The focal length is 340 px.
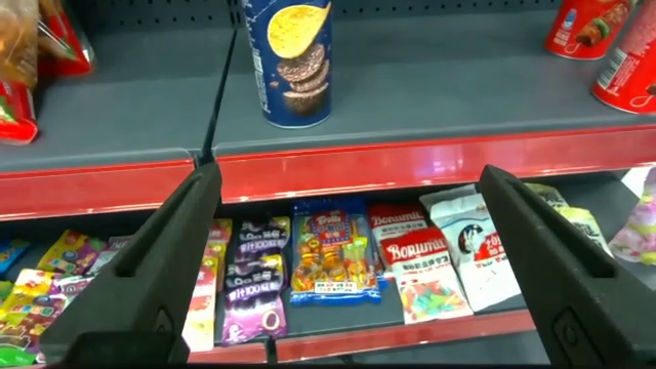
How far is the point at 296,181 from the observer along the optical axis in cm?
28.3

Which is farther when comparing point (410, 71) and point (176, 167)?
point (410, 71)

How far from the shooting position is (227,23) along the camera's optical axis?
47.5 cm

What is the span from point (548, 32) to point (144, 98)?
480 mm

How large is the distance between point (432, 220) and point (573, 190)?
0.401m

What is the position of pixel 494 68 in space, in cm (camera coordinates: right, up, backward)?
(18.8, 14.1, -37.4)

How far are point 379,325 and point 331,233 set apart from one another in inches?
7.62

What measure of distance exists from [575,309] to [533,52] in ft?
1.398

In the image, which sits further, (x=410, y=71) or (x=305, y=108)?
(x=410, y=71)

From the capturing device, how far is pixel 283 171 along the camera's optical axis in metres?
0.279

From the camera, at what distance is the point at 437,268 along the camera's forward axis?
24.48 inches

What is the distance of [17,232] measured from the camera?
28.17 inches

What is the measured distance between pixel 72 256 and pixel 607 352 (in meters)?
0.830

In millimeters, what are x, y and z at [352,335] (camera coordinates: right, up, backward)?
(43, -247, -582)

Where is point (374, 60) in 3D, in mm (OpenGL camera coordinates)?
(56, 155, -391)

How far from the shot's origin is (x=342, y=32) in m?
0.457

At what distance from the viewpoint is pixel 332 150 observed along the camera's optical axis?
0.276 metres

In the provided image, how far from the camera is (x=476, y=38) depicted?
1.427 feet

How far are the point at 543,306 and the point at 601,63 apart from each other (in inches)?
16.59

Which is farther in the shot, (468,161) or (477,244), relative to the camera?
(477,244)

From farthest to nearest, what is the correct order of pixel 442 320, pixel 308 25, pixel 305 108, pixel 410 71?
pixel 442 320 → pixel 410 71 → pixel 305 108 → pixel 308 25

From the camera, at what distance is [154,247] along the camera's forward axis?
0.280 ft

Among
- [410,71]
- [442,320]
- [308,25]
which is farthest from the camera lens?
[442,320]
